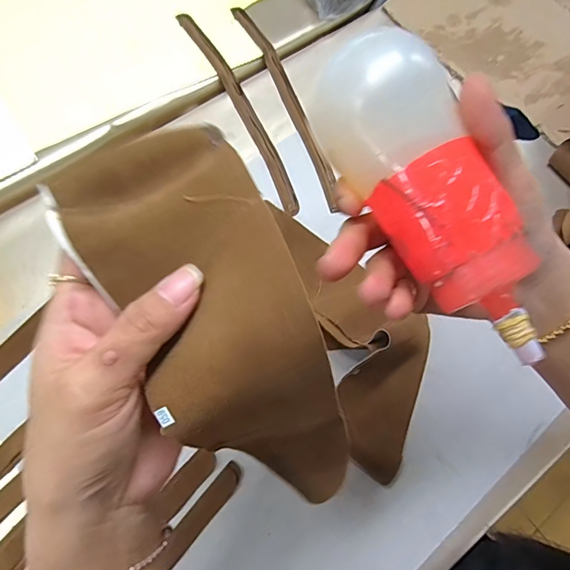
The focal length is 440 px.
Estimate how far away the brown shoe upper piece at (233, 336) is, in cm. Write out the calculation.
Edge pixels: (67, 169), (398, 470)
True size ≈ 20.6 cm
Size in pixels = √((398 − 67)² + (470 − 169)²) = 447 px
Depth = focal length × true size / size in pixels = 440 × 20.6 / 447 = 20.3 cm
